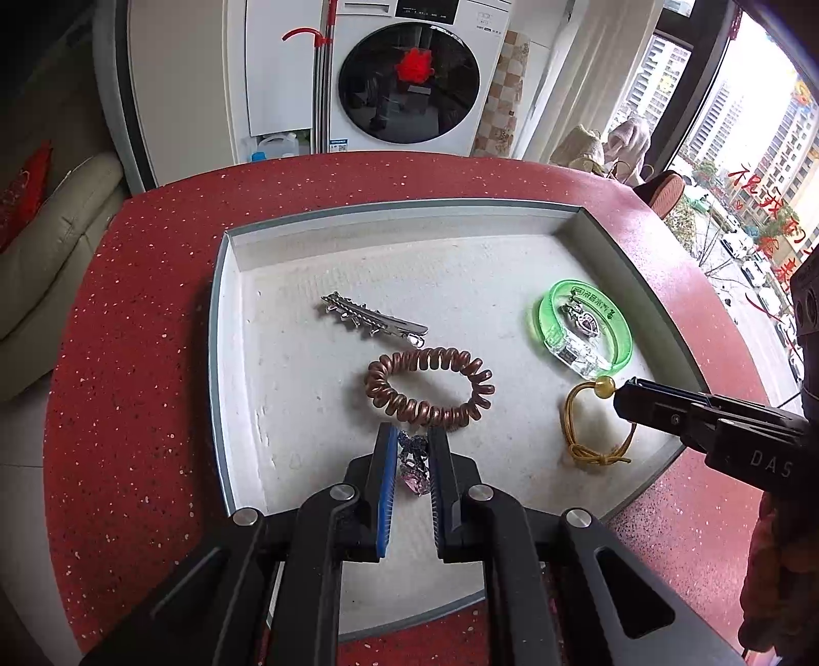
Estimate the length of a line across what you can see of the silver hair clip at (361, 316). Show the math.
True span ≈ 6.0 cm
Endpoints: (326, 302), (423, 341)
Apparent span = √((423 − 326)² + (341 − 302)²) = 105 px
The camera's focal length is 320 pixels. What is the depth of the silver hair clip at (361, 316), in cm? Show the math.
Distance = focal length × true span ÷ apparent span = 320 × 6.0 ÷ 105 = 18.3 cm
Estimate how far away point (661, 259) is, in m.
0.298
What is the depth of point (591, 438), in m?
0.159
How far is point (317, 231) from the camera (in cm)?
18.2
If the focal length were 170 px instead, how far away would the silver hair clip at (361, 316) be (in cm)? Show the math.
Distance = focal length × true span ÷ apparent span = 170 × 6.0 ÷ 105 = 9.7 cm
